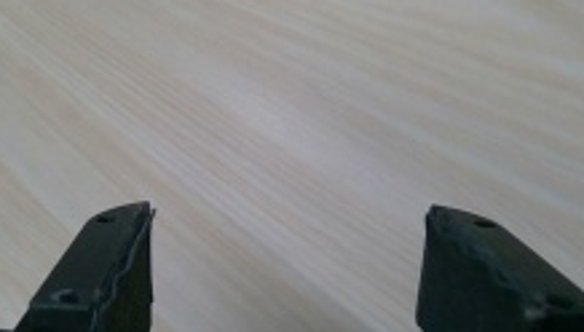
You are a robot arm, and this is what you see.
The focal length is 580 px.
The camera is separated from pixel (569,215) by 14 centimetres.
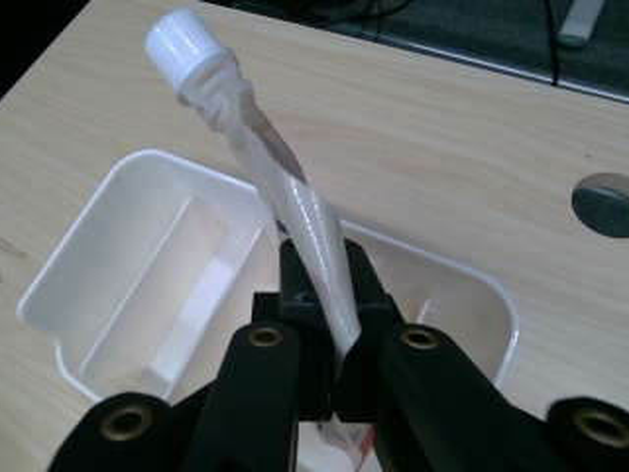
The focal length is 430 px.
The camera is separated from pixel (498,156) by 33 centimetres.
